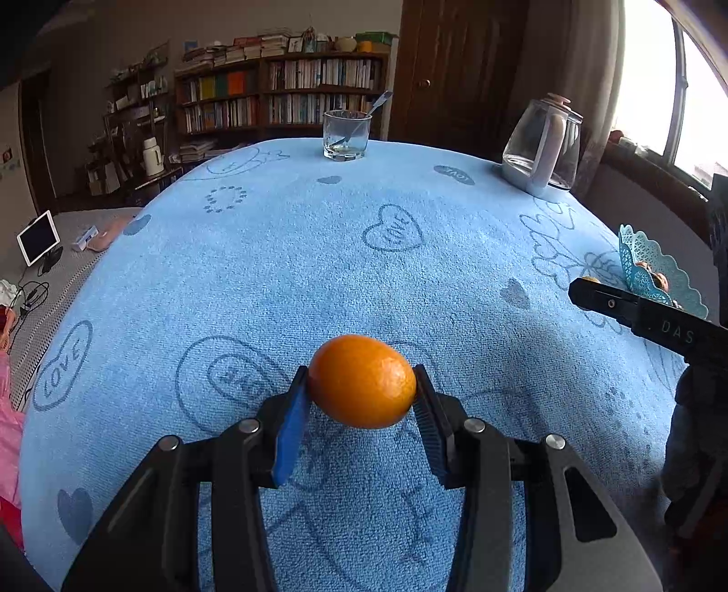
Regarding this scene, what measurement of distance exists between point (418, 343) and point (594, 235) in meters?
0.408

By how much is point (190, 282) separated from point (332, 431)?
146mm

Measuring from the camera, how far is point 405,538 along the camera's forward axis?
0.281 ft

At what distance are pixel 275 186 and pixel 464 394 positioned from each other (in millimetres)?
289

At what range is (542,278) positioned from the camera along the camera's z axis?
0.757ft

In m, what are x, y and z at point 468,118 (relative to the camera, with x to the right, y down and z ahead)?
(0.746, -1.262, 1.543)

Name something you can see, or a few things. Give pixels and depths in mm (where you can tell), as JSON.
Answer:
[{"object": "cloth", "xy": [319, 255], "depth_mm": 217}, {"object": "table we see bookshelves", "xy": [291, 91], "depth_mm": 1428}, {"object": "basket", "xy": [656, 264]}, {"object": "orange", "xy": [362, 382], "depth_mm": 95}]

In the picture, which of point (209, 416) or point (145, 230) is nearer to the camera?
point (209, 416)

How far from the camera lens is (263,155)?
1.268 feet

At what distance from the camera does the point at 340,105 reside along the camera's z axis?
1.499m

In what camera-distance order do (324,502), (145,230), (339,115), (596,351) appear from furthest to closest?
(339,115), (145,230), (596,351), (324,502)

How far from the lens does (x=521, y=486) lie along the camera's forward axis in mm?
100

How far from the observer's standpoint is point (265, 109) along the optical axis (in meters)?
1.530

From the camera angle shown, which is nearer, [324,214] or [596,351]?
[596,351]

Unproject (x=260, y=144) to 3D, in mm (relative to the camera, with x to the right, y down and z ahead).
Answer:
(-184, -284, 431)

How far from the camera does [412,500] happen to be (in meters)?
0.099

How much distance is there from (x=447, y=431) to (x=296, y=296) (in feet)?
0.446

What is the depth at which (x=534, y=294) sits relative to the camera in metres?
0.212
